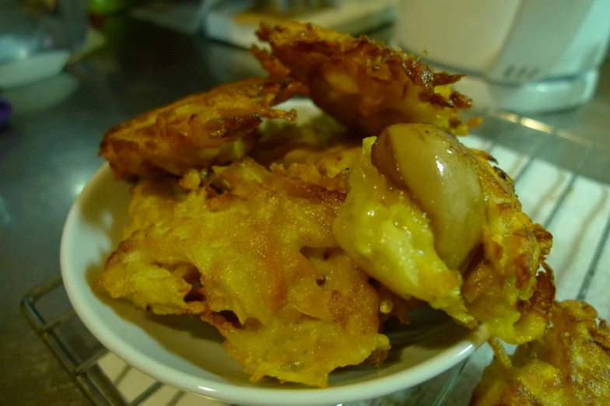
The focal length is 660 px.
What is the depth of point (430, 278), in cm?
16.6
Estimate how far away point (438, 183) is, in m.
0.17
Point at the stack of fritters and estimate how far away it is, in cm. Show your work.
Pixel: (324, 212)
Edges: (116, 175), (548, 237)
Span in the image = sqrt((548 - 116)**2 + (237 - 175)**2) = 436 px
Real span ~ 13.0 cm
Depth = focal length * real span / span in the image = 660 * 13.0 / 436 = 19.7 cm
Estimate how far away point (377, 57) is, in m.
0.21
